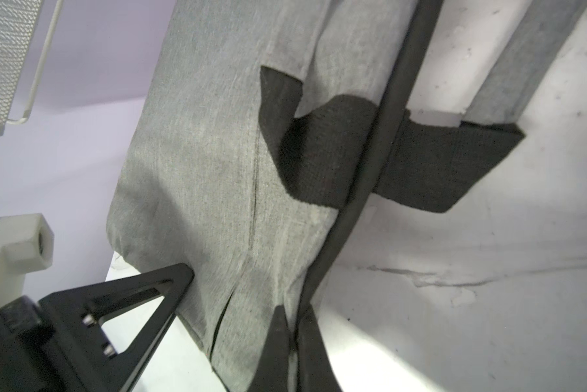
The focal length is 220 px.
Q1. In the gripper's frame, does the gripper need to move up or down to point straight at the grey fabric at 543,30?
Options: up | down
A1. up

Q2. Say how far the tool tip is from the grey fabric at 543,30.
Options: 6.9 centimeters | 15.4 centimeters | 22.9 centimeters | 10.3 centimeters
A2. 15.4 centimeters

